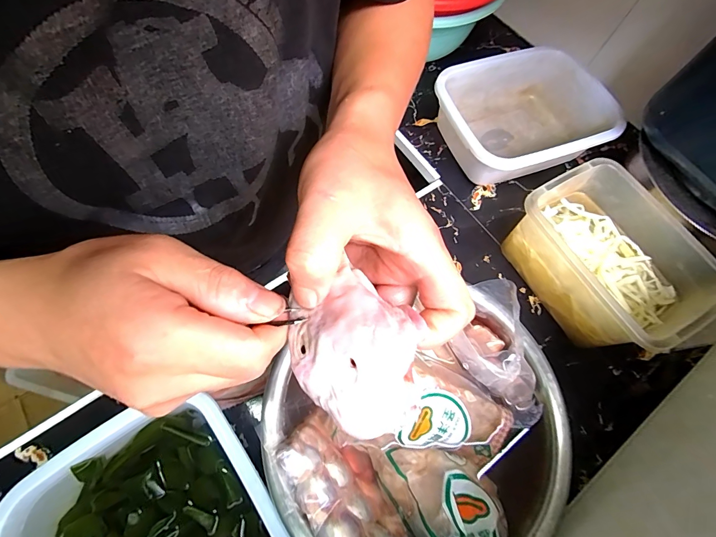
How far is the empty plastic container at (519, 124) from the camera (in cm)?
74.2
